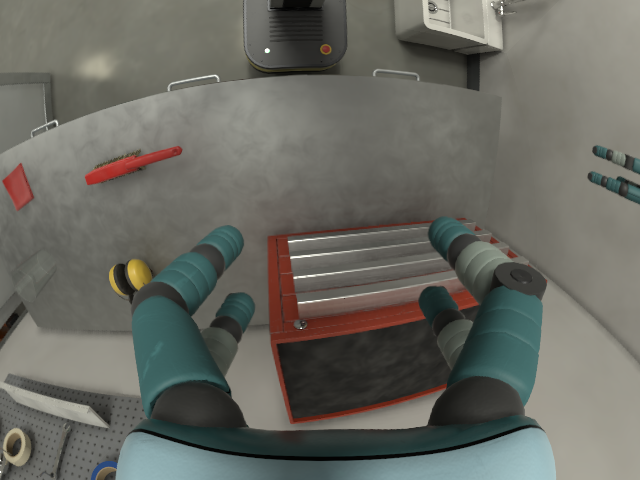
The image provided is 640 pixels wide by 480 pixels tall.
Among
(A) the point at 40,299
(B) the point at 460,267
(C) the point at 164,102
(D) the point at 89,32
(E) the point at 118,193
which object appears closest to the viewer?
(B) the point at 460,267

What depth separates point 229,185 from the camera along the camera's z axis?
0.627 metres

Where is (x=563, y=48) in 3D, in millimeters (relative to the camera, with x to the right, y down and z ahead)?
(1014, -797, 623)

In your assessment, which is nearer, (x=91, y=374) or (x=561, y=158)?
(x=91, y=374)

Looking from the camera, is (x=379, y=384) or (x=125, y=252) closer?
(x=379, y=384)

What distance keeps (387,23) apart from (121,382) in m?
1.913

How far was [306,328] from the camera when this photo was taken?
412 millimetres

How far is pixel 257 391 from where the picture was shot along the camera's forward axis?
626 mm

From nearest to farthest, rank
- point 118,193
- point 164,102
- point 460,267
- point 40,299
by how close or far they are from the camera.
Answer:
point 460,267 → point 164,102 → point 118,193 → point 40,299

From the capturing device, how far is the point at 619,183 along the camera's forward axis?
196 millimetres

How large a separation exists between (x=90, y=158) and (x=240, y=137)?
414 mm

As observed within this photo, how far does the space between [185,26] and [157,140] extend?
98.0 centimetres

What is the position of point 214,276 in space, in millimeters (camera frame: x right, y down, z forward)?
(-38, 13, 93)

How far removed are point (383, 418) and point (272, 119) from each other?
0.740 meters

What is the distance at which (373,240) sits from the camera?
636mm

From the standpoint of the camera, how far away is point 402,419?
53.9 cm

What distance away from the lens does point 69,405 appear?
0.378 meters

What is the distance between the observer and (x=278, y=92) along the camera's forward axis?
55.0cm

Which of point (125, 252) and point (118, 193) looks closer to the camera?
point (118, 193)

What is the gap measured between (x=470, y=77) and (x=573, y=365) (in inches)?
61.34

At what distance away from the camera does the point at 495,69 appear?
107.1 cm

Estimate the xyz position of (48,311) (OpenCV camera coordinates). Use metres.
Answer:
(-1.054, 0.278, 0.675)

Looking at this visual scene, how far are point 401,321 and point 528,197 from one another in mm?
1144
